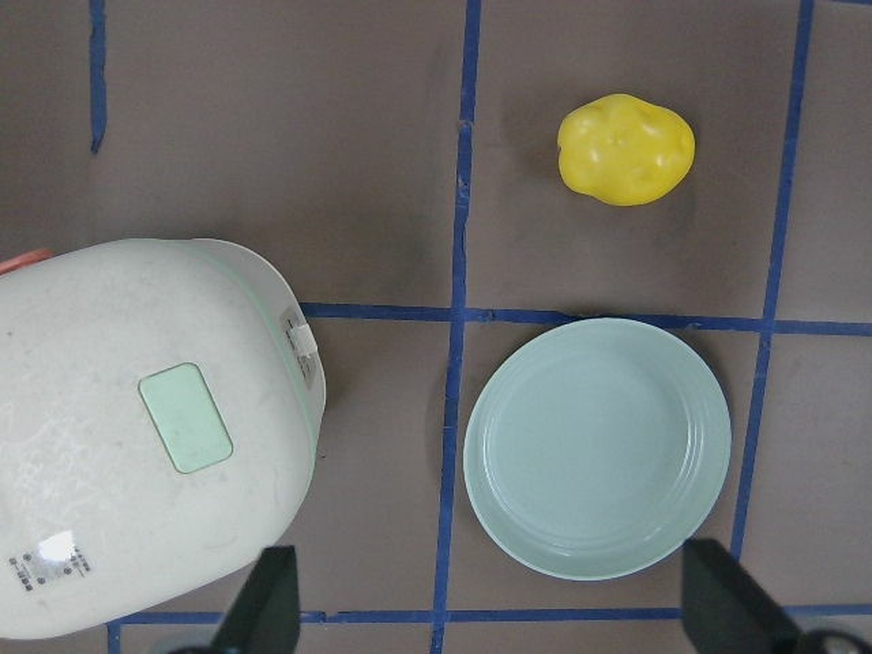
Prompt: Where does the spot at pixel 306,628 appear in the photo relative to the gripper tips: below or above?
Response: The spot at pixel 306,628 appears below the gripper tips in the photo.

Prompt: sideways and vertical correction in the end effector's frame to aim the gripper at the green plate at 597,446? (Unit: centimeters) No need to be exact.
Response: Move 11 centimeters right and 6 centimeters down.

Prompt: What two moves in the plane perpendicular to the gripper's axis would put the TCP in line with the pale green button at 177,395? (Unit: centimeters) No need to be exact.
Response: Go 12 centimeters left and 2 centimeters up.

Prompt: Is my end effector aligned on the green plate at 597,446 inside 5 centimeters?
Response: no

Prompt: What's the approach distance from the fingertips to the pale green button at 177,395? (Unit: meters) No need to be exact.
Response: Estimated 0.11 meters.

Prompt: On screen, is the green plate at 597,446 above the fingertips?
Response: Yes.

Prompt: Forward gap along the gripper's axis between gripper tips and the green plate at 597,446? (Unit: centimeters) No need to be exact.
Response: About 31 centimeters.

